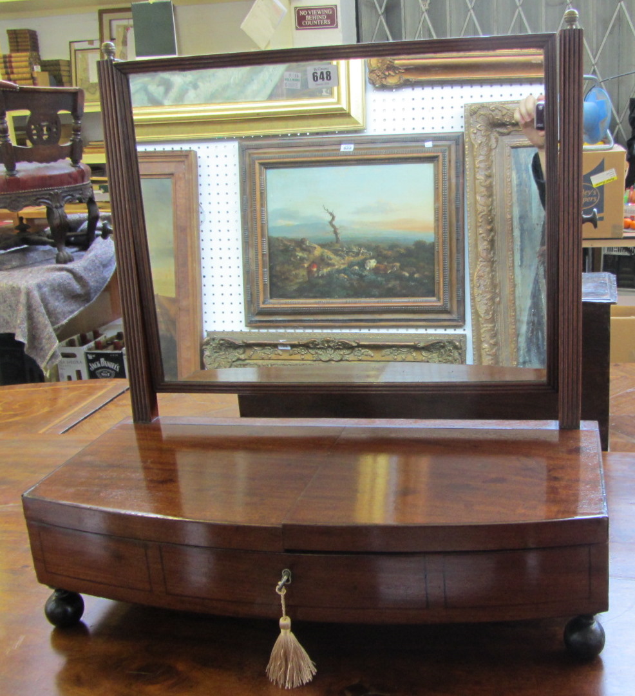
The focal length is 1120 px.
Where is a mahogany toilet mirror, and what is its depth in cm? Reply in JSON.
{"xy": [320, 460], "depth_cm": 103.8}
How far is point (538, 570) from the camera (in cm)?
90.6
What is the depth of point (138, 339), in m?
1.16
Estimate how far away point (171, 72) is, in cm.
111.4
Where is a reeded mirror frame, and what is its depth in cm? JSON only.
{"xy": [370, 383], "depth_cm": 113.3}
